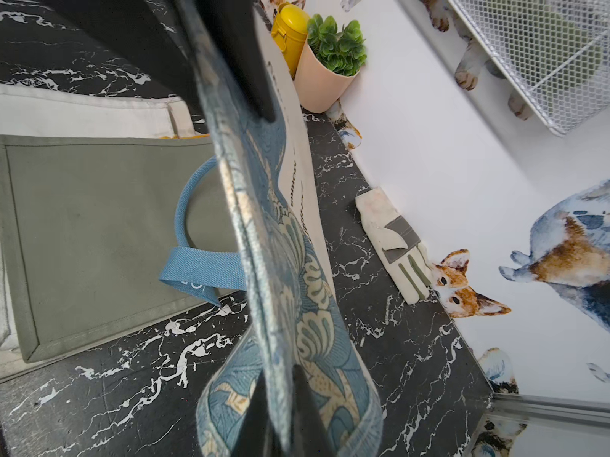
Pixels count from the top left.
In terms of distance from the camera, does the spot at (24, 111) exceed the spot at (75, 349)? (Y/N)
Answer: Y
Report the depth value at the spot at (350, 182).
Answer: roughly 62.2 cm
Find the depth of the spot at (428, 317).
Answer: roughly 57.7 cm
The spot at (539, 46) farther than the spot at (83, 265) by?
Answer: roughly 4.9 cm
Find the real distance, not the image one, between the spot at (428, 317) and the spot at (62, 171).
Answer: roughly 68.5 cm
